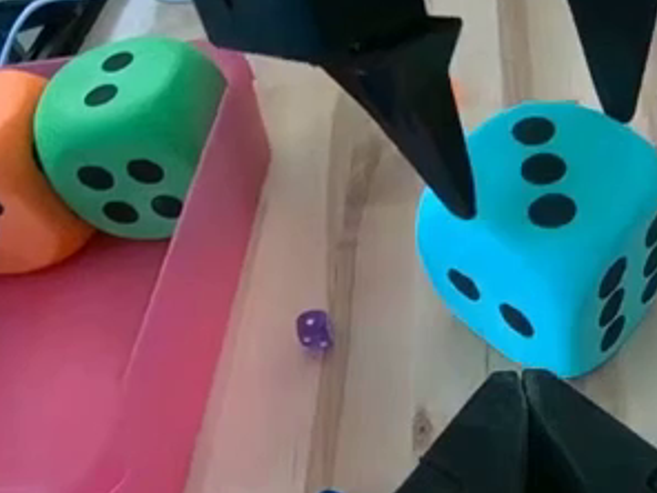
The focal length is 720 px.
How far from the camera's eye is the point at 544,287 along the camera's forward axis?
233 millimetres

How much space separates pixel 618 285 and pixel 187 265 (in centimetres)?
17.9

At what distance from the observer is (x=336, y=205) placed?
393 mm

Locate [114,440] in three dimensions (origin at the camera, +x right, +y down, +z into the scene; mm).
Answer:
(-73, 68, 266)

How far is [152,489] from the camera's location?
0.290 m

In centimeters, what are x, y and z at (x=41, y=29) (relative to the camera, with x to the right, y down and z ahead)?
(-20.5, -15.7, 57.2)

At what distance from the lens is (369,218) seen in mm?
380

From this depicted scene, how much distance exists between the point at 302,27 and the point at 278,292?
21.1cm

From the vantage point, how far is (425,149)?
0.725 feet

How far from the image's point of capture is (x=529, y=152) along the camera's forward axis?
263 mm

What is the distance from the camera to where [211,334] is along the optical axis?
345 mm

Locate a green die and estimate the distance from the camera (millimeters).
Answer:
(136, 132), 361 millimeters

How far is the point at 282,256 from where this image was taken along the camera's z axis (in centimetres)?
38.0

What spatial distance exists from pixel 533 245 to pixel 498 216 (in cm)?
1.8

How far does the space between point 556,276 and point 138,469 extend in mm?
170

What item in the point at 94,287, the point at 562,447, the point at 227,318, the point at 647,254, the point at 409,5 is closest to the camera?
the point at 562,447

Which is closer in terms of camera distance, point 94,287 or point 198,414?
point 198,414

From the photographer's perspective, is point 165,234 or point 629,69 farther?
point 165,234
